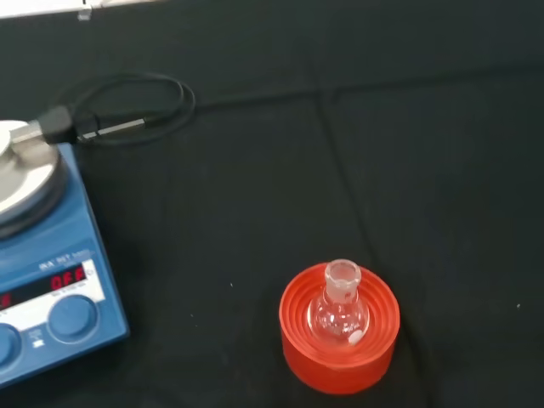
### distance camera the round-bottom flask seen at (338, 311)
In cm, please. No need to be exact. Leave out the unit.
40

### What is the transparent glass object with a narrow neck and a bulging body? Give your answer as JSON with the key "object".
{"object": "round-bottom flask"}

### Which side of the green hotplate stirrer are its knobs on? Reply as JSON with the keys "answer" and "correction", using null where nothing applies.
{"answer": "front", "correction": "The device with the knobs is blue, not green."}

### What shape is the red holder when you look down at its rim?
Its rim is round, like a ring.

